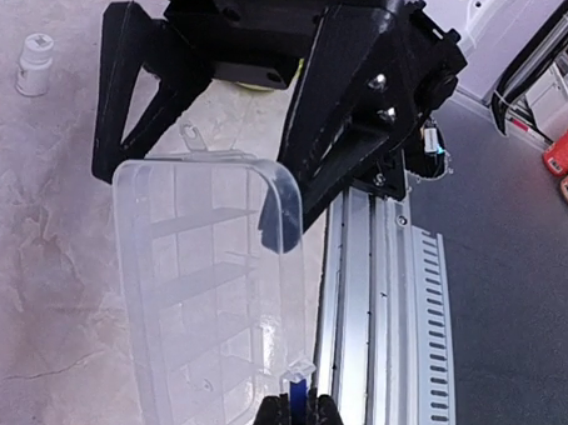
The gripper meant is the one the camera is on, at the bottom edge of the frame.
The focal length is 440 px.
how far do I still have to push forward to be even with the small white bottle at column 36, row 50 roughly 263 mm
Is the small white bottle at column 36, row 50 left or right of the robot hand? left
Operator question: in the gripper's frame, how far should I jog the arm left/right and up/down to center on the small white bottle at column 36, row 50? left by 205 mm, then up by 58 mm
